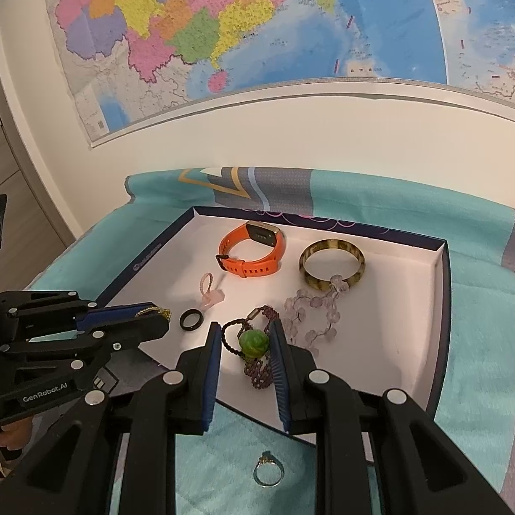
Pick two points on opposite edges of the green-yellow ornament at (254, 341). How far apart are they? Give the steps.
Actual size ≈ 1.4 cm
Edges: (254, 329), (254, 358)
Size in pixels = 358 - 329 = 29 px
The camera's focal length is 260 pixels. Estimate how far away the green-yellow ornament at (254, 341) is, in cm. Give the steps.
Depth = focal length * actual size / size in pixels = 260 * 1.4 / 29 = 12.6 cm
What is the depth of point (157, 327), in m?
0.162
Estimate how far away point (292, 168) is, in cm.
31.6
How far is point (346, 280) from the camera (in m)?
0.203
